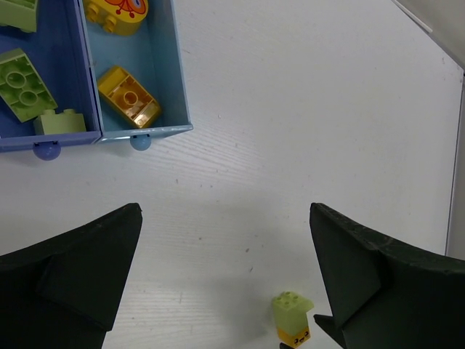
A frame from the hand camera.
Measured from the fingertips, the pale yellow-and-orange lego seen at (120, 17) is 21.3cm away.
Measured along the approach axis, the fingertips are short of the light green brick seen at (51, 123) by 9.4cm.
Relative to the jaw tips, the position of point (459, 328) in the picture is lower.
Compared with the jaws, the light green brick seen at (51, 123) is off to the left.
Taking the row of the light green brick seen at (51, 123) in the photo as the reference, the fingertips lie below it.
